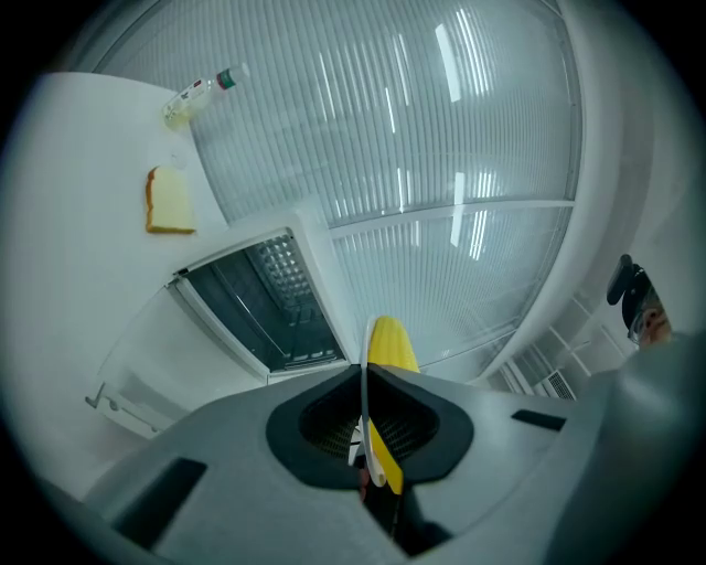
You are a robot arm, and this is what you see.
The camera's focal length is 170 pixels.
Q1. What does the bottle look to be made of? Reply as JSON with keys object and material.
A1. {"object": "bottle", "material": "clear plastic"}

Q2. If you stretched a string from the spot at pixel (479, 383) straight to the spot at pixel (479, 209), how long would it be in inches?
A2. 103.1 in

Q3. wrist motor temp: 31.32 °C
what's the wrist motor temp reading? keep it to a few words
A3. 31.32 °C

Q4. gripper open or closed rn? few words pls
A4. Closed or nearly closed

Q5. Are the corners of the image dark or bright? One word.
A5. Dark

